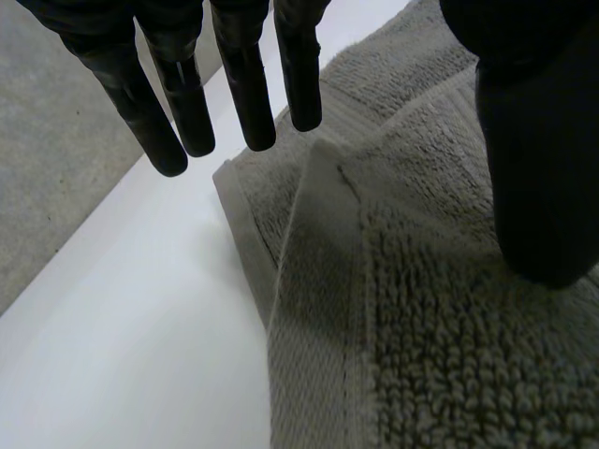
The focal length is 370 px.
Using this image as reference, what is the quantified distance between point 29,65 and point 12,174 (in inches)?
4.83

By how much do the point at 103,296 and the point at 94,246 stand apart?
9.5 cm

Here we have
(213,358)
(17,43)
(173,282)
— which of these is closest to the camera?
(213,358)

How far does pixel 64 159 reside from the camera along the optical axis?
44.0 cm

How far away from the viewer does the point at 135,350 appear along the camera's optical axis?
27.1 cm

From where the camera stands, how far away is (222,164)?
1.154 feet

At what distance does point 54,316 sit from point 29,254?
0.433ft

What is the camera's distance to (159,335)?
0.269 metres

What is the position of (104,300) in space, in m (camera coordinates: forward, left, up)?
(0.326, 0.175, -0.065)

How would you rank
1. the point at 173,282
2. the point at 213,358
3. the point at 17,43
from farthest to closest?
the point at 17,43 → the point at 173,282 → the point at 213,358

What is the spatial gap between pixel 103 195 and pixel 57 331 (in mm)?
198

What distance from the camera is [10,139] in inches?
16.00

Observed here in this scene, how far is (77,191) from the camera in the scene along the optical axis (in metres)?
0.455

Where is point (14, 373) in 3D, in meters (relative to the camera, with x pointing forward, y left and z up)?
(0.322, 0.253, -0.129)

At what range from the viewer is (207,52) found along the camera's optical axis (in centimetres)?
52.6

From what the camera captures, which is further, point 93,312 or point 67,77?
point 67,77

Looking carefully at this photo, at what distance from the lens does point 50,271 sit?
1.377 ft

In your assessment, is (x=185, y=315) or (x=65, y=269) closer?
(x=185, y=315)

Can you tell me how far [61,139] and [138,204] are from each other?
13.6 centimetres

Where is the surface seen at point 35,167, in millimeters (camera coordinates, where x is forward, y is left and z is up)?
(425, 309, 70)

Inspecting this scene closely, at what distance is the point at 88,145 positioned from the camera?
45.4cm

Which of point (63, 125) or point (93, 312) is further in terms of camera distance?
point (63, 125)

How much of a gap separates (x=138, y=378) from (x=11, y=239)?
0.964 ft
